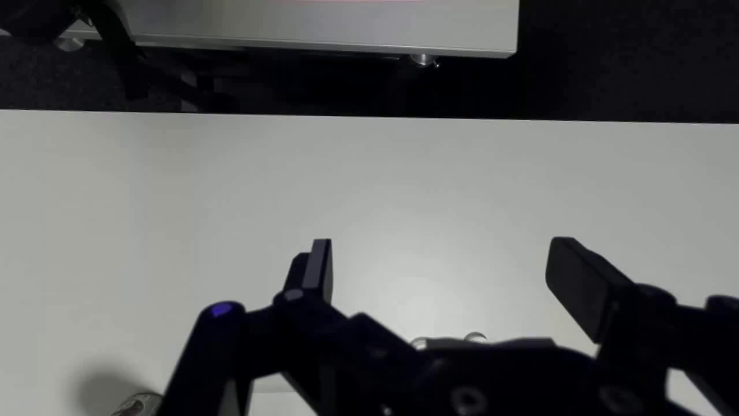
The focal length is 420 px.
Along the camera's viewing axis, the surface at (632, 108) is 1.35 metres out.
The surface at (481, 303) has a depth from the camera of 0.49 metres.
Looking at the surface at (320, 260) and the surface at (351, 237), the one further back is the surface at (351, 237).
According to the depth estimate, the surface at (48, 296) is 0.45 metres from the camera.
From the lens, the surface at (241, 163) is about 0.46 metres away.
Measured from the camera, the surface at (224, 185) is 0.46 metres away.
